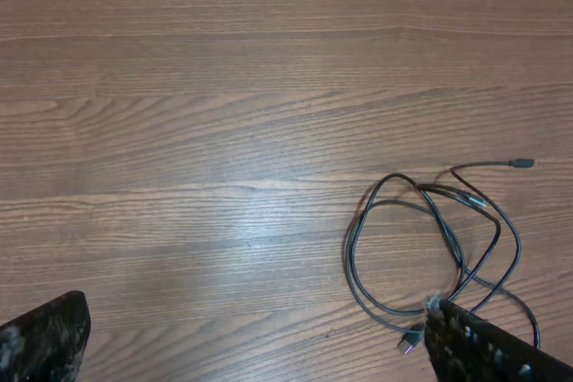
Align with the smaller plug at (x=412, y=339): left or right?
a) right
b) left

a) right

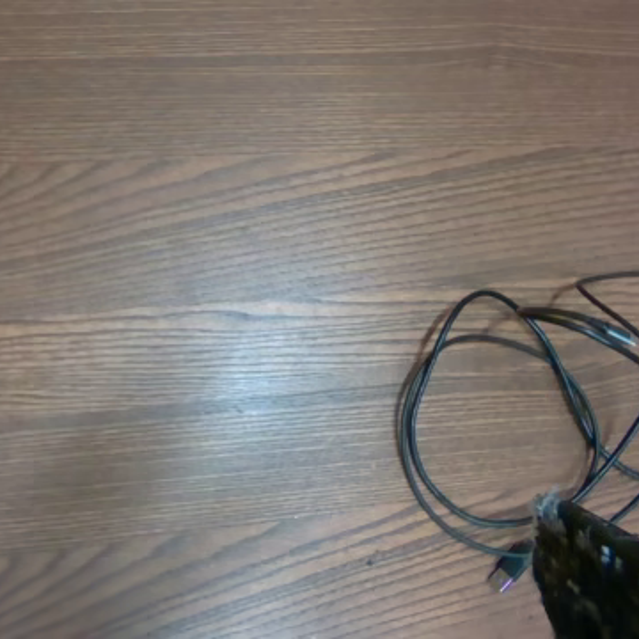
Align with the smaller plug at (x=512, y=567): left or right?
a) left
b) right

b) right

